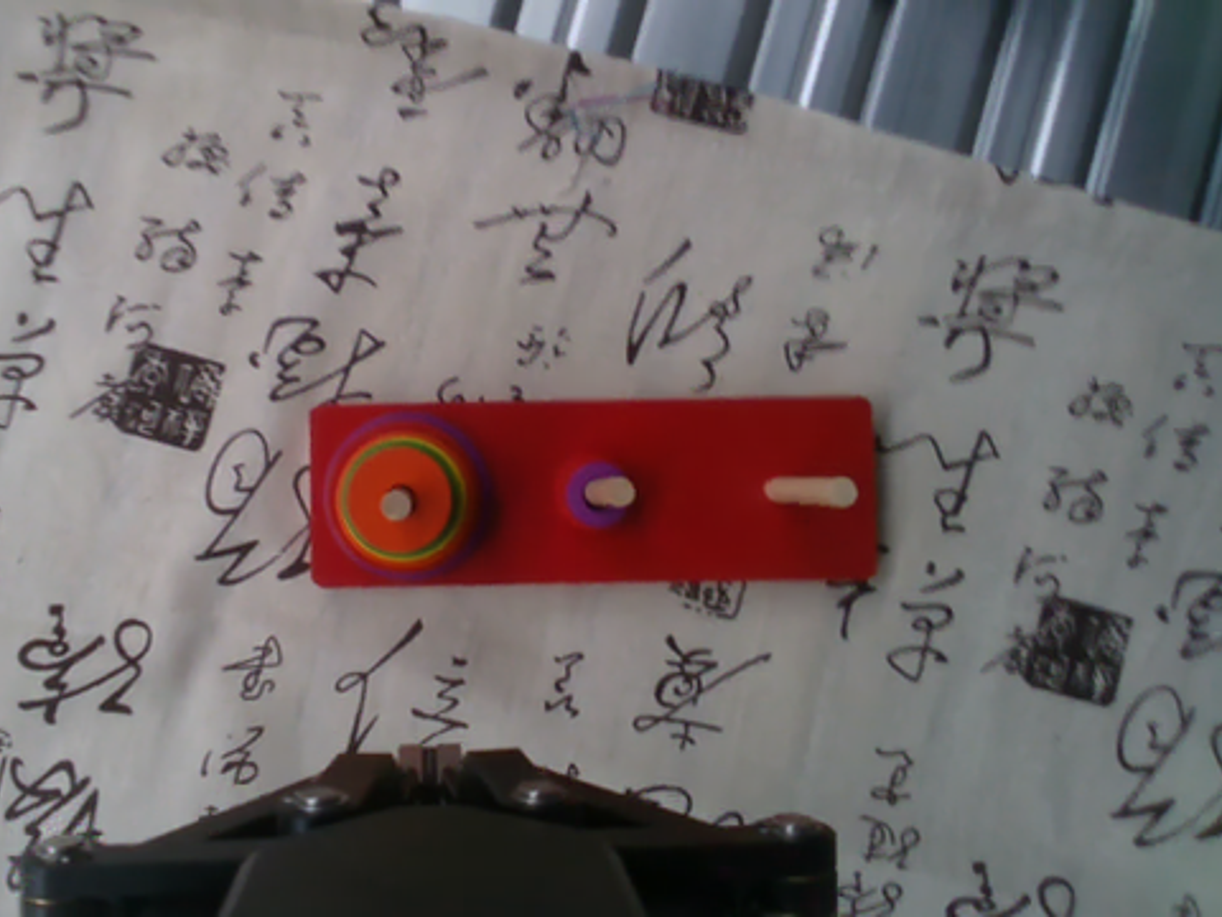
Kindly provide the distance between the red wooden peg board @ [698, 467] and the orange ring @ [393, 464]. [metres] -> 0.103 metres
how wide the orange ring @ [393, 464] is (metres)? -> 0.029 metres
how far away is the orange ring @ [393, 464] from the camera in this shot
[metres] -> 0.322 metres
